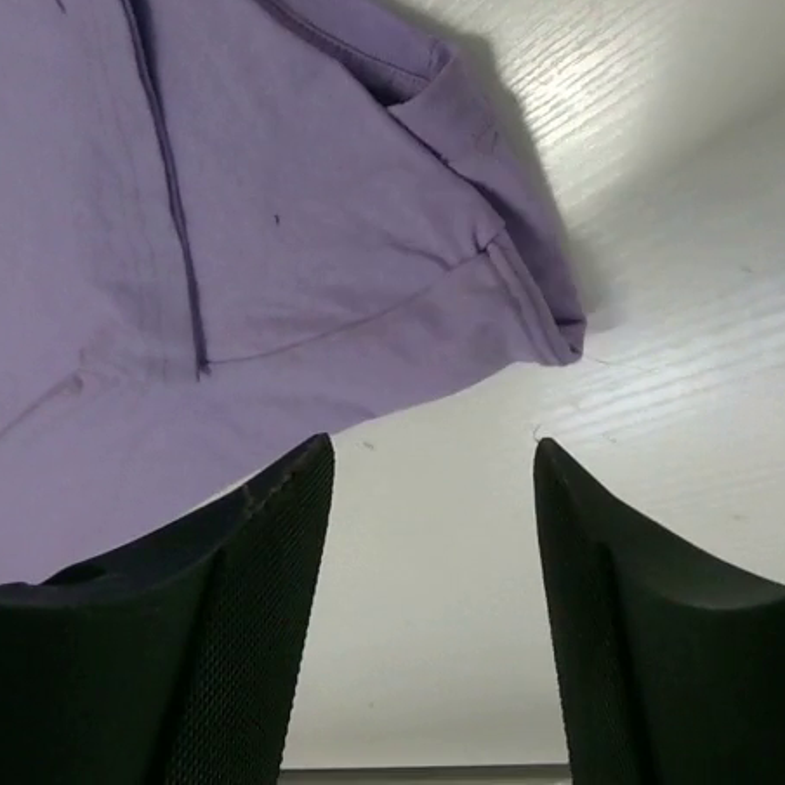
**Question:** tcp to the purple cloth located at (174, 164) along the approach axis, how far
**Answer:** about 0.128 meters

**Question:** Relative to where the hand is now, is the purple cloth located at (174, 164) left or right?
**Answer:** left

